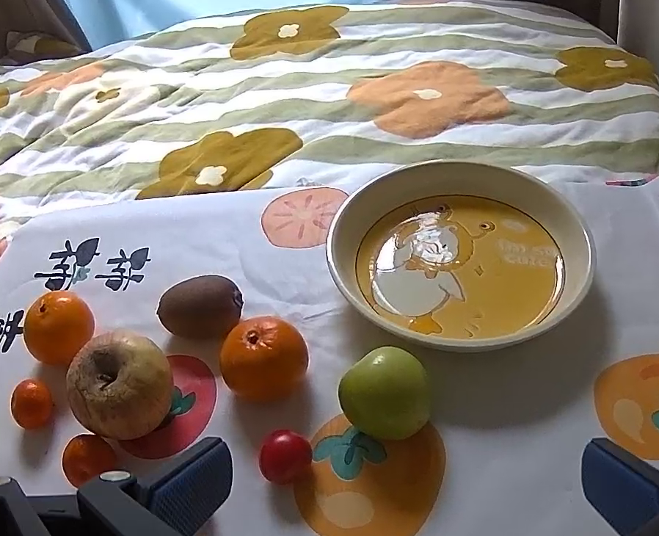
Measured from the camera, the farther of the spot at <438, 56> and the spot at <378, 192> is the spot at <438, 56>.
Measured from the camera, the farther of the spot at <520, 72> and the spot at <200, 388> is the spot at <520, 72>.
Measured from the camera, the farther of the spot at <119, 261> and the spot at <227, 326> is the spot at <119, 261>.
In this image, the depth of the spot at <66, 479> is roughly thirty-four centimetres.
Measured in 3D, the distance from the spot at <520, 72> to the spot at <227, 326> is eighty-eight centimetres.
